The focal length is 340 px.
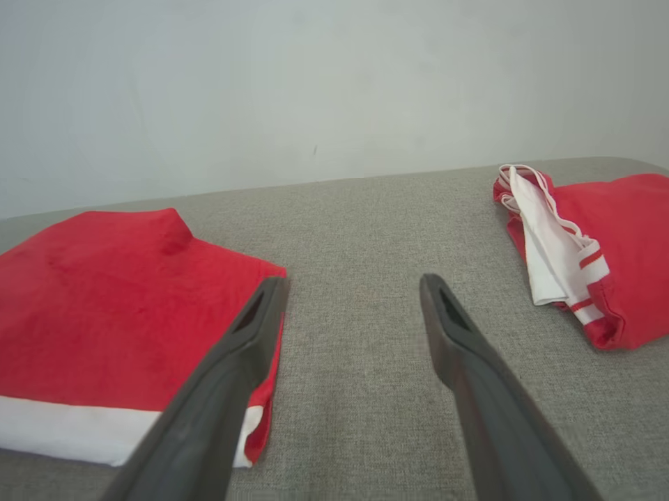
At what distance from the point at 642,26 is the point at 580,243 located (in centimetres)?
47.0

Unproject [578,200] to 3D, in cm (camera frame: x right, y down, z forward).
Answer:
(17.8, -3.7, 23.5)

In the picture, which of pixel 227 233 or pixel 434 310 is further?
pixel 227 233

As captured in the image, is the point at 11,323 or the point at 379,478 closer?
the point at 379,478

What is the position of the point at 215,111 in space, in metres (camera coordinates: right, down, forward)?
(-0.188, -0.220, 0.553)

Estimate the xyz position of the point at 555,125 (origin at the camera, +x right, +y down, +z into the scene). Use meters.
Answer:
(0.343, -0.195, 0.500)

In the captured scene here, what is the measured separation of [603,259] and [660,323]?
45 mm

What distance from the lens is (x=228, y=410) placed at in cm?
7.1

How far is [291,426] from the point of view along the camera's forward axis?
16.9cm

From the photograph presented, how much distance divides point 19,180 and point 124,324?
2.244ft

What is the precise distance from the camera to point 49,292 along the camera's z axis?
0.196m

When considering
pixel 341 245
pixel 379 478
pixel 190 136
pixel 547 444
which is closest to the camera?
pixel 547 444

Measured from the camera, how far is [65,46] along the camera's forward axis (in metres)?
0.524

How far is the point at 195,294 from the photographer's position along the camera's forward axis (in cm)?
21.5

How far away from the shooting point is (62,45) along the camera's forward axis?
522mm

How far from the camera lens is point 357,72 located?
0.497m

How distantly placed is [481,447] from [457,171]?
1.242ft

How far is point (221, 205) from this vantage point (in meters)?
0.381

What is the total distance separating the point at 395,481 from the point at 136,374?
0.449ft

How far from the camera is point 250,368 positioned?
0.271ft

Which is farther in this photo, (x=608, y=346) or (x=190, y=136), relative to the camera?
(x=190, y=136)

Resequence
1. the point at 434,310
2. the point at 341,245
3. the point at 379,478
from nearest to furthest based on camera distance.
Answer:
the point at 434,310
the point at 379,478
the point at 341,245
